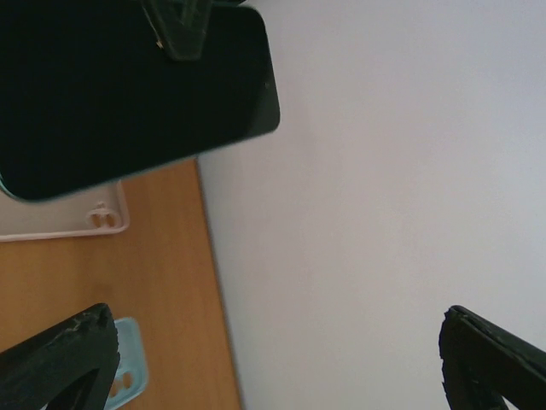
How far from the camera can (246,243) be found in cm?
53.6

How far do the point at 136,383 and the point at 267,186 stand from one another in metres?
0.316

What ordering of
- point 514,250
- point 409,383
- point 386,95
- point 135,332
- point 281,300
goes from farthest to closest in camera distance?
point 281,300
point 386,95
point 409,383
point 514,250
point 135,332

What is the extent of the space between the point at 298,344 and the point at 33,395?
1.482 feet

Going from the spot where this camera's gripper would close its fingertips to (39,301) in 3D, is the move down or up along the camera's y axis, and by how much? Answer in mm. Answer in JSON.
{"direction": "down", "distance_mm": 50}

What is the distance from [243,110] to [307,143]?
338 millimetres

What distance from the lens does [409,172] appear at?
17.23 inches

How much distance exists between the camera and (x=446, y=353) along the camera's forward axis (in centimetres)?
9.2

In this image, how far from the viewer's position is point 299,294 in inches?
19.11

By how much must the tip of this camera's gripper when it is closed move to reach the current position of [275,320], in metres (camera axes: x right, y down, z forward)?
(0.002, 0.142, 0.402)

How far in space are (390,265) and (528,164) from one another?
0.196 meters

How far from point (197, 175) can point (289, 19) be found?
303 millimetres

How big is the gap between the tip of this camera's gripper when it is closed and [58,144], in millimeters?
103

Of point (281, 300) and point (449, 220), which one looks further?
point (281, 300)

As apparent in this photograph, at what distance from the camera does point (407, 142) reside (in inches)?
17.48

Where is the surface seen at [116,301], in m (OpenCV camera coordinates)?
(-0.164, 0.102, 0.347)

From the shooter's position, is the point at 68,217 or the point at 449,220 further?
the point at 449,220

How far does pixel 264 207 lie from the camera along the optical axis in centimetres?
52.9

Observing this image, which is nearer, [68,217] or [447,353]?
[447,353]

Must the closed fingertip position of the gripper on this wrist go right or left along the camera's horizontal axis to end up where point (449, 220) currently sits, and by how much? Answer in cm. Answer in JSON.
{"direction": "right", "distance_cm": 21.6}

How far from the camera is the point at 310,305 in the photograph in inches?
18.76

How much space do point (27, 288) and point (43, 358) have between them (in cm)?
26.5

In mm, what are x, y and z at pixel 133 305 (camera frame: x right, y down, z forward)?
(-153, 112, 365)

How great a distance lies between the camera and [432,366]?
0.398 metres

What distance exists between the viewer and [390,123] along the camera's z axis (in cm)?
45.8

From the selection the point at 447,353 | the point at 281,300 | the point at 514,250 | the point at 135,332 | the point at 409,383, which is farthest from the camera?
the point at 281,300

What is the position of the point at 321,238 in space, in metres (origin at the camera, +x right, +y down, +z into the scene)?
(0.070, 0.051, 0.481)
